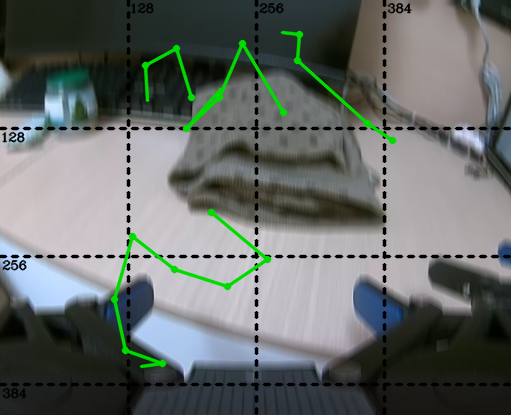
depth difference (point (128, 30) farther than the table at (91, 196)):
13.6 centimeters
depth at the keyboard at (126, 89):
45.9 centimeters
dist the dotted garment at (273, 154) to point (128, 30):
35.9 centimeters
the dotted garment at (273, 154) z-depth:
30.0 centimeters
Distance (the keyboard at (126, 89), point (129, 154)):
16.2 centimeters
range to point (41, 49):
46.4 centimeters
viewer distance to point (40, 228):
25.0 centimeters
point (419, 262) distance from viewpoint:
28.4 centimeters
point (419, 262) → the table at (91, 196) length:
34.1 centimeters
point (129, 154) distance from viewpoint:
37.0 centimeters
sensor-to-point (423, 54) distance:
53.6 centimeters
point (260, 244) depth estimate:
27.8 centimeters
